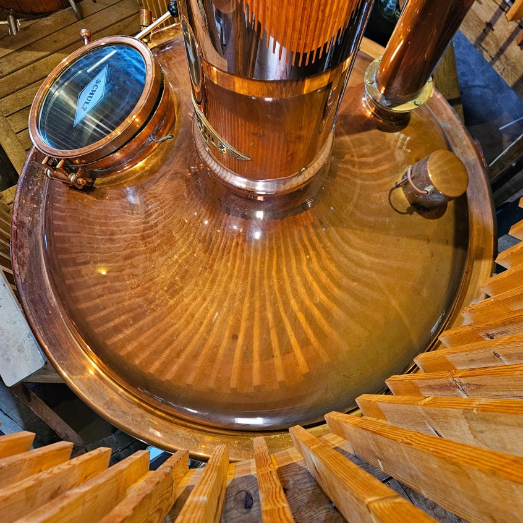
The camera is separated from the copper pot lid at (245,277) by 1.70 metres.
Along the camera's viewing axis, the blue tinted glass is 1.81 metres out.
The camera is separated from the spot at pixel (295,337) by 1.68 metres.
Along the camera's viewing axis, the curved copper rim at (204,436) is 1.74 metres out.
